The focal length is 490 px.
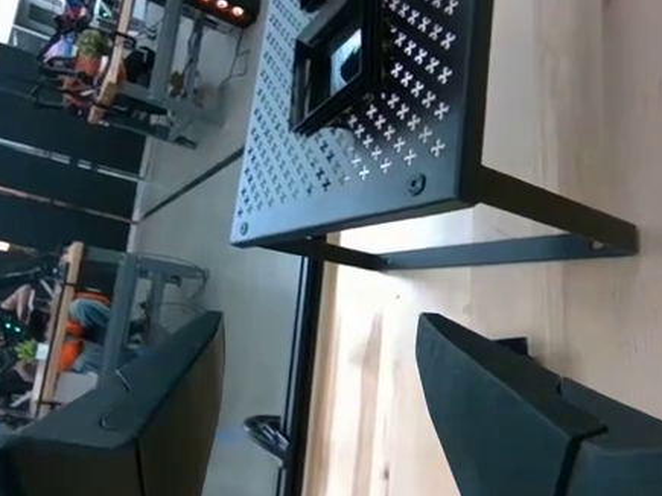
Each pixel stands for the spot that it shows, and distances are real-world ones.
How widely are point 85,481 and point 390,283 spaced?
385 mm

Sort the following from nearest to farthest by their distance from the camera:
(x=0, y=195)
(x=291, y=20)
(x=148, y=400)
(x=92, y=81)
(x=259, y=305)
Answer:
(x=148, y=400) → (x=291, y=20) → (x=259, y=305) → (x=92, y=81) → (x=0, y=195)

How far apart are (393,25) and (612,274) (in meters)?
0.176

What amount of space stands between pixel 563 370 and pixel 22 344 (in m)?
3.055

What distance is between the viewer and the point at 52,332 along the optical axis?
2.552 meters

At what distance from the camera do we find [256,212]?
13.48 inches

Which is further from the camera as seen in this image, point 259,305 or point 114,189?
point 114,189

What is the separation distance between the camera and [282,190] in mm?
315

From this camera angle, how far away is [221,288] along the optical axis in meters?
2.881

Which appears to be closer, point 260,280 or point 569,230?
point 569,230

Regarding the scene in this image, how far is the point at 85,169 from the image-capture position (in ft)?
13.529

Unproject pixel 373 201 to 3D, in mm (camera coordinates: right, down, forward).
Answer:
(19, -22, 235)

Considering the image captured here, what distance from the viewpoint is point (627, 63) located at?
29.6 centimetres

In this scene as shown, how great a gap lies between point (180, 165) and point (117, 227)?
2.729 feet

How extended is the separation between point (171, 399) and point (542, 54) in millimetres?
357

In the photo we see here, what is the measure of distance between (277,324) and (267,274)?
0.301m

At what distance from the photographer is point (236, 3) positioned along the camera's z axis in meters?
3.360

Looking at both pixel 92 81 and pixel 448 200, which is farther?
pixel 92 81

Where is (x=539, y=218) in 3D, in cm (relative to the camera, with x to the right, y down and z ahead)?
(9.1, -1.3, 22.5)

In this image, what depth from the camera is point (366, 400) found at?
415 mm

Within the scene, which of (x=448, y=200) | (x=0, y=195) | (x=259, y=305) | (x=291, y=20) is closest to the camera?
(x=448, y=200)

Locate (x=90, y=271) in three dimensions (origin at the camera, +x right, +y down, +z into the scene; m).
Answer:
(-1.407, 0.138, 2.754)

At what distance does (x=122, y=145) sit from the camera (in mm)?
4312
